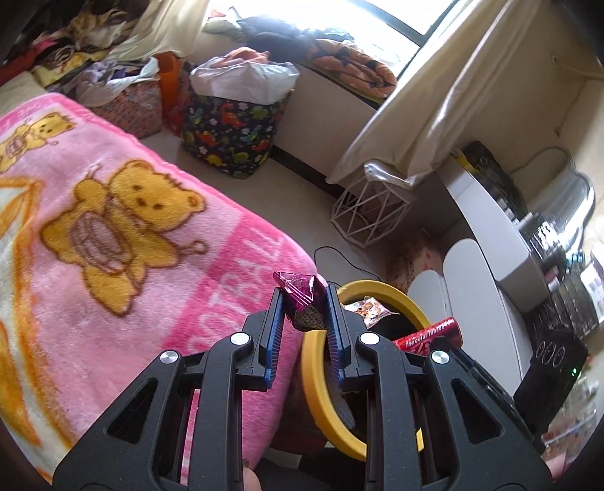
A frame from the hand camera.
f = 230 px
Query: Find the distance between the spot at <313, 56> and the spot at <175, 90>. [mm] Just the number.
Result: 868
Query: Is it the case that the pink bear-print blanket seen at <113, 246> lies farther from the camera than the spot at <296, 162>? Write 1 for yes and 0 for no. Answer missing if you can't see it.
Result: 0
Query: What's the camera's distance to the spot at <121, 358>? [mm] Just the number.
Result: 140
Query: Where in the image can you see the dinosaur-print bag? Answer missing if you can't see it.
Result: <230, 128>
